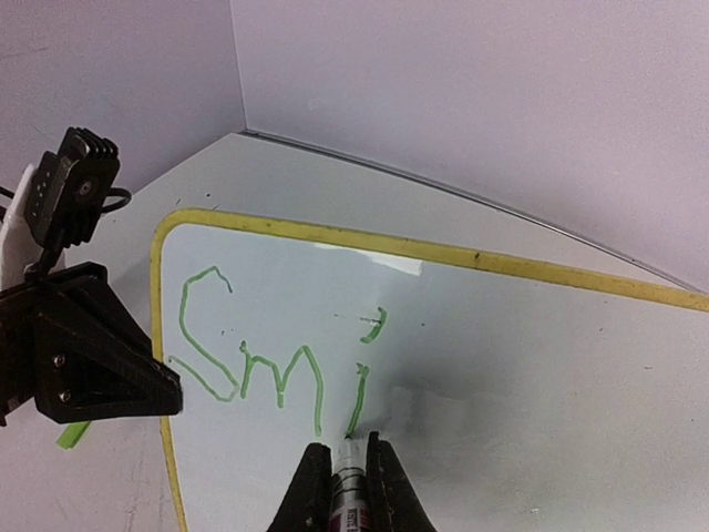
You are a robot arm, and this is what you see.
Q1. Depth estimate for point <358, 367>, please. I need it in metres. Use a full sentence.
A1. Point <358, 367> sits 0.137 m from the camera.

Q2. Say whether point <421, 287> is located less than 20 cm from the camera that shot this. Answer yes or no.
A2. yes

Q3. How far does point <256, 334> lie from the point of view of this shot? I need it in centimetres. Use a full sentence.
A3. Point <256, 334> lies at roughly 14.5 cm from the camera.

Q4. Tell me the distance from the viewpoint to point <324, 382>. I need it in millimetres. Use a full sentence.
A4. From the lens, point <324, 382> is about 136 mm away.

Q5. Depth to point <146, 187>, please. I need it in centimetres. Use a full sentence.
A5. From the viewpoint of this photo, point <146, 187> is 52.2 cm away.

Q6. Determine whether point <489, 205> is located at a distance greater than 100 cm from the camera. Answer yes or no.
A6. no

